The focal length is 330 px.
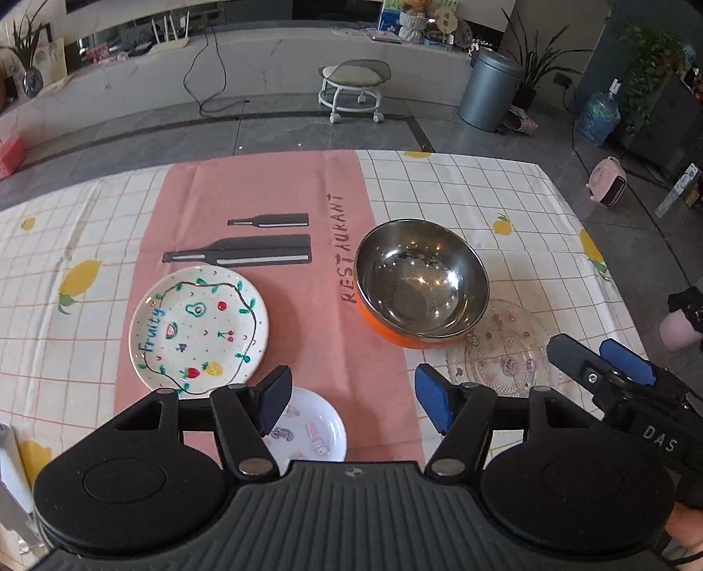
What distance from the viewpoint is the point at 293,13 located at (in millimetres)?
1191

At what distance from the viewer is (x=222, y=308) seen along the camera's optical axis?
325 mm

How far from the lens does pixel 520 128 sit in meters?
1.448

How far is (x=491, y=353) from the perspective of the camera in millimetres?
346

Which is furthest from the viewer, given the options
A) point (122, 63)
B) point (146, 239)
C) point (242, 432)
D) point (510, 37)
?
point (510, 37)

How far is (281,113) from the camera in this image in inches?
49.84

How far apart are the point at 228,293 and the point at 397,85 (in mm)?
1532

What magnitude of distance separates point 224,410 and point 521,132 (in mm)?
1967

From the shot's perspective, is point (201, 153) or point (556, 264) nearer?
point (556, 264)

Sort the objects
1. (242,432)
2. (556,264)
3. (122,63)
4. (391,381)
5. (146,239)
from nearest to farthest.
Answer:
(242,432) → (391,381) → (146,239) → (556,264) → (122,63)

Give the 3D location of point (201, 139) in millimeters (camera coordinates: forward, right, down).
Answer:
(1127, -615, -623)

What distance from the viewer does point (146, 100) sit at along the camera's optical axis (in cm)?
118.3

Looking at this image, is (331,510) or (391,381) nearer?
(331,510)

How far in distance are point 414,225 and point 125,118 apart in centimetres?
171.3

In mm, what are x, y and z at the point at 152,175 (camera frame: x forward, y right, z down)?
(427, -318, -188)

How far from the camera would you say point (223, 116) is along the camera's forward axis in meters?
1.226

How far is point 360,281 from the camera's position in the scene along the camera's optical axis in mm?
294

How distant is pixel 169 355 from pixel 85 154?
4.841 ft

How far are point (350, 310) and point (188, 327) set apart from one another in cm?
17.4

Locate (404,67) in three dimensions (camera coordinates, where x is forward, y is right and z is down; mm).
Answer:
(1311, 252, -1100)

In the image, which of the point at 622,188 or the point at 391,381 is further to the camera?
the point at 622,188

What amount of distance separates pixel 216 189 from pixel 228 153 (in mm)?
823

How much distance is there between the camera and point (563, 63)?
1.391 metres
